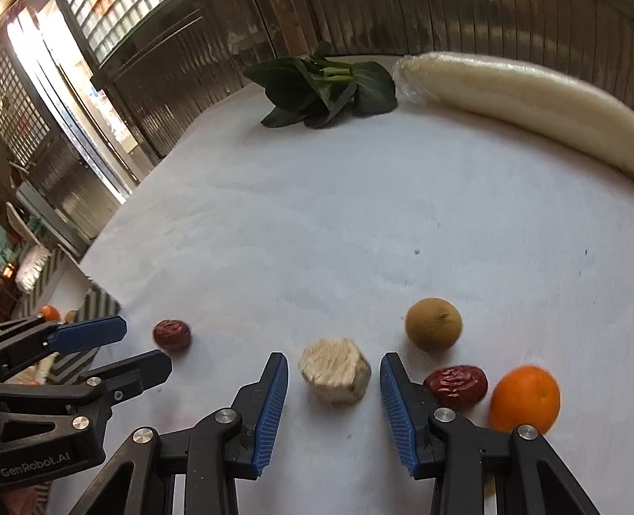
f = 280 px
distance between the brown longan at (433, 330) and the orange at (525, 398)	4.9 centimeters.
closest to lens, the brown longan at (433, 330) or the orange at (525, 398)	The orange.
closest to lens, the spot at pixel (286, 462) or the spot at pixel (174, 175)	The spot at pixel (286, 462).
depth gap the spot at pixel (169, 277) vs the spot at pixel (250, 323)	4.6 centimeters.
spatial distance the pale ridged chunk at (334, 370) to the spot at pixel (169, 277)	15.7 centimeters.
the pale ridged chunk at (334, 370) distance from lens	10.8 centimeters.
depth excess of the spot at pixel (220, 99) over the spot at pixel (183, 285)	44.2 centimeters.
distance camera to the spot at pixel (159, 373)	12.2 centimeters.
